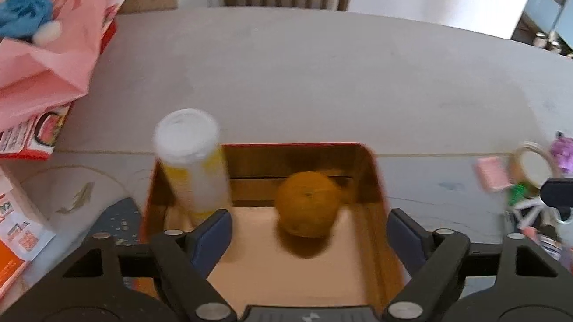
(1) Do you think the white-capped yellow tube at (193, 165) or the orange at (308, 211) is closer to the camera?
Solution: the white-capped yellow tube
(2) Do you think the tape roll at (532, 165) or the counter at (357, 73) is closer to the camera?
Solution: the tape roll
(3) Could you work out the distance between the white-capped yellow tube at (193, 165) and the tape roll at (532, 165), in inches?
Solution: about 14.8 in
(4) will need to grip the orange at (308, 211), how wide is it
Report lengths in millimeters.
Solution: about 50 mm
